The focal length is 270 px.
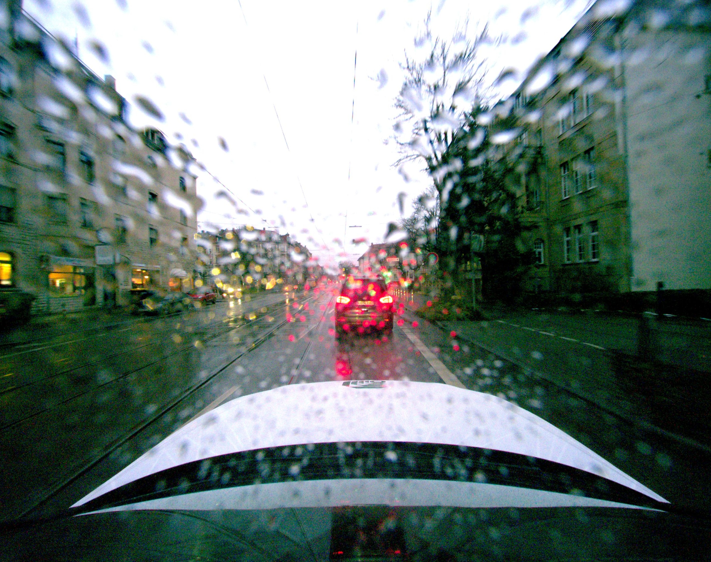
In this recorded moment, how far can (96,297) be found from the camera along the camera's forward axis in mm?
19395

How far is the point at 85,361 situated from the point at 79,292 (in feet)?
58.5

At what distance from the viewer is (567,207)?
16.4 metres

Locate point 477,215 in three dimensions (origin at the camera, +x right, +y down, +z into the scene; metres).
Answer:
(6.68, -3.59, 15.18)

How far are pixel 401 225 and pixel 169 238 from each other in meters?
29.7

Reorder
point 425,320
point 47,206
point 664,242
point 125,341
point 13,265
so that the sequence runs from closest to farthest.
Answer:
1. point 125,341
2. point 425,320
3. point 664,242
4. point 13,265
5. point 47,206

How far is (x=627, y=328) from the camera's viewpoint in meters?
7.04

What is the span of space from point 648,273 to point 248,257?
177ft

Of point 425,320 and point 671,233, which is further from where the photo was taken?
point 671,233

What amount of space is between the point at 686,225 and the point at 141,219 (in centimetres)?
3837

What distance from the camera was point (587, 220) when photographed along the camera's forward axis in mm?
15081

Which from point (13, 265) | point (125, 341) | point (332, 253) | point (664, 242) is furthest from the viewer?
point (332, 253)

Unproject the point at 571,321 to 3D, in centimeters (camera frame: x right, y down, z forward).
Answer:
(666, 131, 839)

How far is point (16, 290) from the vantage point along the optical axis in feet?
47.9

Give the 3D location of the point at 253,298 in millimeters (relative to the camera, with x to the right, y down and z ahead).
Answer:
(-19105, 3414, 47438)

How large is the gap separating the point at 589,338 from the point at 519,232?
44.4 ft

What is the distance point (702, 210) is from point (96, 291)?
37463 millimetres

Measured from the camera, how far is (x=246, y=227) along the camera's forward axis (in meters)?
52.9

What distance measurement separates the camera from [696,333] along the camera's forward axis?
629cm

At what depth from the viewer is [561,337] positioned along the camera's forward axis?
6.50m

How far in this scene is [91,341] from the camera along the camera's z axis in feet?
27.9

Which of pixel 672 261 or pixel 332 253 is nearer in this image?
pixel 672 261

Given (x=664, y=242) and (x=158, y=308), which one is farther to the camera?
(x=158, y=308)
